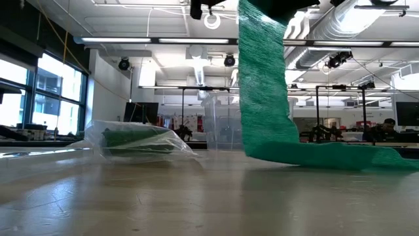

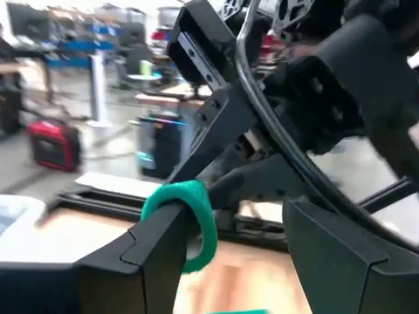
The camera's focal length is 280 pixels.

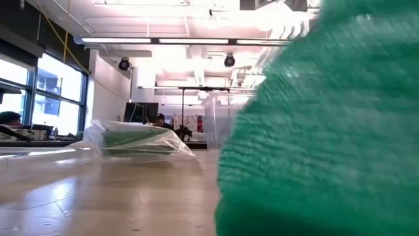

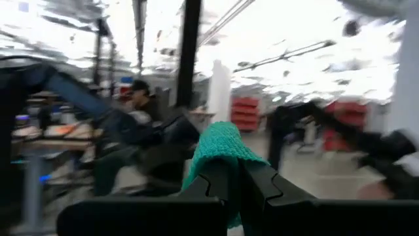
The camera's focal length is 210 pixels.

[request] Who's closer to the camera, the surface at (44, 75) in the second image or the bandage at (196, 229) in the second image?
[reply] bandage at (196, 229) in the second image
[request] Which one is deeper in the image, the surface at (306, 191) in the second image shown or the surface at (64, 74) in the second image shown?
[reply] surface at (64, 74) in the second image shown
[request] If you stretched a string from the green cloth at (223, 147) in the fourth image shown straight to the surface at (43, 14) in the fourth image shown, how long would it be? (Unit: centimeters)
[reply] 486.6
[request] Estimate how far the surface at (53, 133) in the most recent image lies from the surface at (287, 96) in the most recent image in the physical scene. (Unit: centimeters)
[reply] 421.7
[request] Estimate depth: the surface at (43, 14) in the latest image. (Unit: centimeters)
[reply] 359.0
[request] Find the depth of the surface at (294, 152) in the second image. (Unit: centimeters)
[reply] 14.9
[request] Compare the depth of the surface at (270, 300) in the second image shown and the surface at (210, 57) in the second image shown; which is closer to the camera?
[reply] surface at (210, 57) in the second image shown
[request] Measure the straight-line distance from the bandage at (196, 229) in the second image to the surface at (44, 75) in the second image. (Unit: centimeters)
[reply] 435.2
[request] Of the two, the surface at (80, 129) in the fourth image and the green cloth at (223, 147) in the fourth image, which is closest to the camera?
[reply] green cloth at (223, 147) in the fourth image
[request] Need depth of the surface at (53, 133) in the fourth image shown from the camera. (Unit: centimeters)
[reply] 180.8
